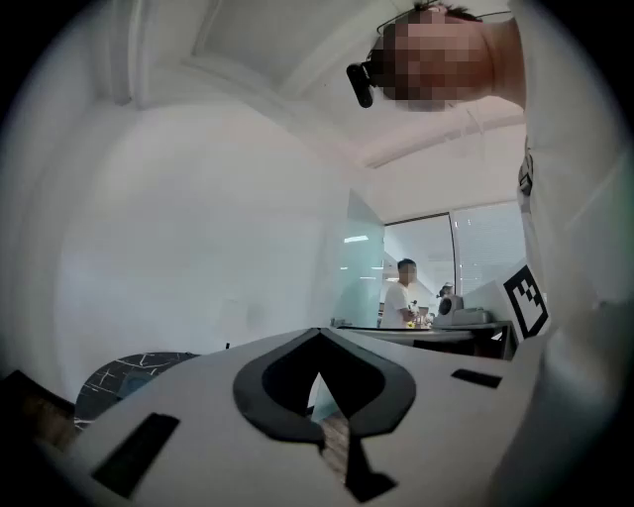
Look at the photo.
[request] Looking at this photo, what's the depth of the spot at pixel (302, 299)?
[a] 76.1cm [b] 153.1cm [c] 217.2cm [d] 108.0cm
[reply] d
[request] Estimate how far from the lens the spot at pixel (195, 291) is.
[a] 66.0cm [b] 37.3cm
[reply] a
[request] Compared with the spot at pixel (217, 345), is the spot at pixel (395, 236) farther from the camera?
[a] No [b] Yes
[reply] b
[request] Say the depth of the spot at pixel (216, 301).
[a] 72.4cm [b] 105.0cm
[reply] a
